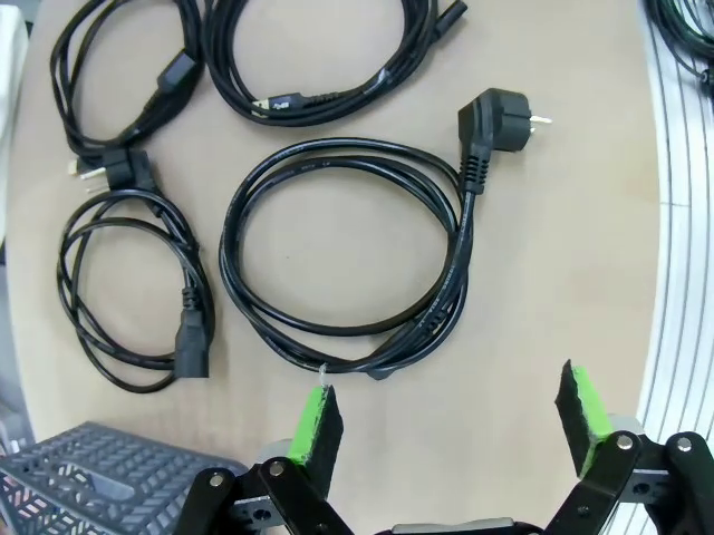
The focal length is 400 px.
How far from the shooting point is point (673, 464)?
7.1cm

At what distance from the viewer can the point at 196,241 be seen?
0.28 m

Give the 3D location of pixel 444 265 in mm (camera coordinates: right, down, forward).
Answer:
(49, -5, 227)

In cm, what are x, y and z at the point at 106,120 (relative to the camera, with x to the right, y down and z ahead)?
(-21.5, -13.1, 28.2)

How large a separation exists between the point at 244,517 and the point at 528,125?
0.746 ft

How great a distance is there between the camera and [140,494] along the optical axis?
0.22m

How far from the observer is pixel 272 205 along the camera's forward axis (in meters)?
0.27

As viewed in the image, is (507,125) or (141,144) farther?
(141,144)

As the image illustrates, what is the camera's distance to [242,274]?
27.3 centimetres

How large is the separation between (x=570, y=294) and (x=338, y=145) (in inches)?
6.99

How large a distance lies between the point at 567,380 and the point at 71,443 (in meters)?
0.36

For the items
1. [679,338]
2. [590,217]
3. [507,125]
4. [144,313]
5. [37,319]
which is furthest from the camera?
[679,338]

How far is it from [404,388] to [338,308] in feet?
0.23

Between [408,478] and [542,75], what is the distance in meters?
0.30

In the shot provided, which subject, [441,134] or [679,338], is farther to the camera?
[679,338]

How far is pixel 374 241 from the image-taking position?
256mm

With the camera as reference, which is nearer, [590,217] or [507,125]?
[507,125]

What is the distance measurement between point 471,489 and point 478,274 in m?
0.16

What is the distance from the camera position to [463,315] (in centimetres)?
25.1

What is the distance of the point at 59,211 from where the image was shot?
0.30 meters

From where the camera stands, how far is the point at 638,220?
0.740 ft

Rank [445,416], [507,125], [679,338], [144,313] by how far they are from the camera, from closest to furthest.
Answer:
[507,125] < [445,416] < [144,313] < [679,338]

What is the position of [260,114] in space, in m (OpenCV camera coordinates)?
(-0.064, -0.104, 0.246)
